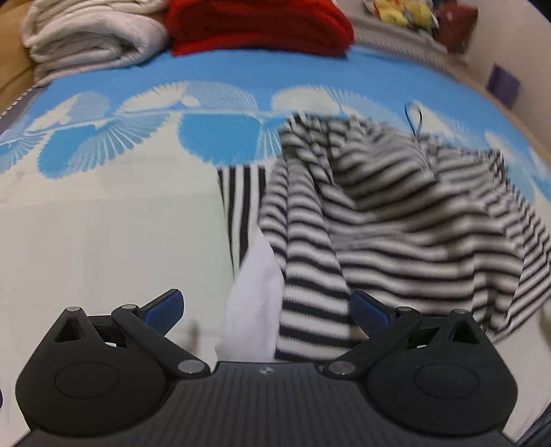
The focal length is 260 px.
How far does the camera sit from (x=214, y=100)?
413 millimetres

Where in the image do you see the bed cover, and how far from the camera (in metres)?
(103, 224), 0.240 metres

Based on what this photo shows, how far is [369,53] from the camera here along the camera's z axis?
778 millimetres

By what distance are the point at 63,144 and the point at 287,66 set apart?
0.544 meters

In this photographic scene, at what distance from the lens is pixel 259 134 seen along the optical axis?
13.76 inches

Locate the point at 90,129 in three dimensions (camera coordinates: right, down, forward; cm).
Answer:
(-32.2, -18.4, 35.4)

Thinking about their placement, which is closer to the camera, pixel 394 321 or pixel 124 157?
pixel 394 321

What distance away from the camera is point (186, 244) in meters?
0.233

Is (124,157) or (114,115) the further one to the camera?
(114,115)

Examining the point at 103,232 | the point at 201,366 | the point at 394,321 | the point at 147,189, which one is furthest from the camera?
the point at 147,189

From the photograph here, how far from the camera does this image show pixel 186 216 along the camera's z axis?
0.830ft

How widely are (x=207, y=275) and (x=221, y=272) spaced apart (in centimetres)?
1.3

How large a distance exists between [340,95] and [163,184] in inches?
16.07

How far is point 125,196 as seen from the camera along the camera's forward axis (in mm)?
265

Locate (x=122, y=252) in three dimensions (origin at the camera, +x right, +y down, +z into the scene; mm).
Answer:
(-144, 21, 222)

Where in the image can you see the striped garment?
(396, 220)

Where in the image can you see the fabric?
(255, 303)

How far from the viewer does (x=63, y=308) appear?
0.179 metres

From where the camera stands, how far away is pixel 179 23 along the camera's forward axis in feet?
1.730

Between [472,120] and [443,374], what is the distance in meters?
0.856
